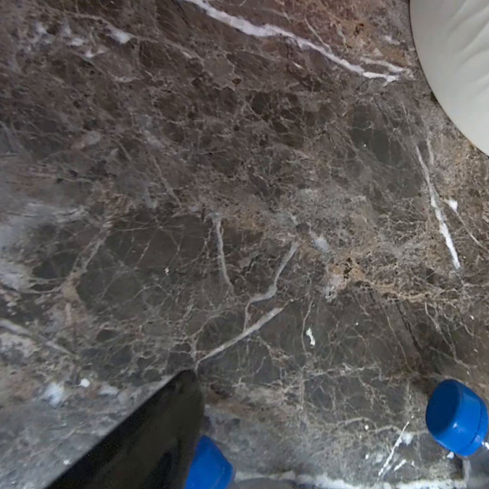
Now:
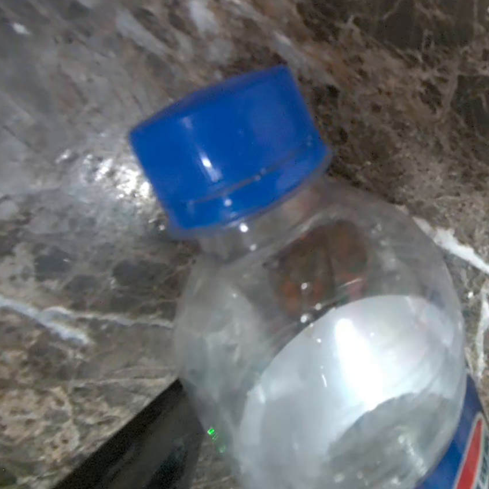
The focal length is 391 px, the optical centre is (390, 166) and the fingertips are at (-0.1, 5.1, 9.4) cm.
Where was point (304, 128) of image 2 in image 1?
[221, 464]
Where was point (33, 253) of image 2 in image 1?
out of view
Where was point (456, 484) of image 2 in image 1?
out of view
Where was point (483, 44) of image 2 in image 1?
[312, 360]
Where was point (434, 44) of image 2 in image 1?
[287, 372]
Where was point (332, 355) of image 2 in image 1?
out of view
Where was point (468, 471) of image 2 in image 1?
out of view
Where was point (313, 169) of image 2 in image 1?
[228, 484]
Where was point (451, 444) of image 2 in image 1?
out of view
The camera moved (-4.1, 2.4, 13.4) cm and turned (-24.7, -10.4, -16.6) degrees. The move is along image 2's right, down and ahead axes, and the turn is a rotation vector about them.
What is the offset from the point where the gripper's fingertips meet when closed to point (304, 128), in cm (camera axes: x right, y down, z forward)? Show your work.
In image 1: (221, 464)
Lens distortion: small, but non-square pixels can throw off triangulation
Depth by eye: about 7.5 cm
Right of the camera = (x - centre x) * depth / focal length = (304 - 390) * 7.5 / 391 = -1.6 cm
Down from the camera = (y - centre y) * depth / focal length = (128 - 166) * 7.5 / 391 = -0.7 cm
Offset = (right, down, depth) - fingertips = (-1.6, -0.7, 7.5) - (-0.1, 5.1, 9.4) = (-1.5, -5.8, -1.9) cm
If I closed now, would that point be between the fingertips? no
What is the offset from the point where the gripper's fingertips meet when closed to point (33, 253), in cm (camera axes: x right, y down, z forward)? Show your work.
In image 1: out of view, so can't triangulate
Depth by eye: about 9.8 cm
Right of the camera: about -9.0 cm
Down from the camera: about 2.0 cm
Offset = (right, down, depth) - fingertips = (-9.0, 2.0, 9.8) - (-0.1, 5.1, 9.4) = (-8.9, -3.1, 0.4) cm
If I closed now, would that point be between the fingertips? no
